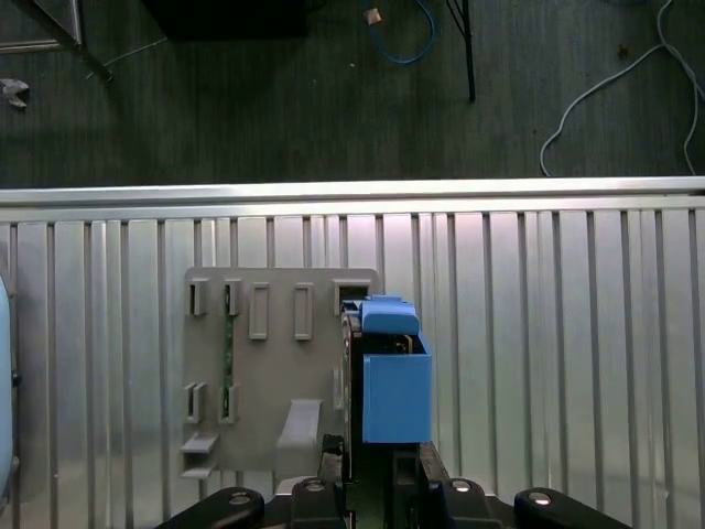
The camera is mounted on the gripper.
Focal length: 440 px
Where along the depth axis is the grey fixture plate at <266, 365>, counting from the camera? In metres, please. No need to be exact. 0.46 m.
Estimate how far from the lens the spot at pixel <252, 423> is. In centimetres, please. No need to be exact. 46 cm.
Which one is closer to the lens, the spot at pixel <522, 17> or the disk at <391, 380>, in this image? The disk at <391, 380>.
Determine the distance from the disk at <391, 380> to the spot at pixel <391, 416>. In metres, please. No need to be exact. 0.01 m.
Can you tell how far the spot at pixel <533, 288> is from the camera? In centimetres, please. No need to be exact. 49 cm.
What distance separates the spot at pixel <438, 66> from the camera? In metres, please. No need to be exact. 1.34 m.
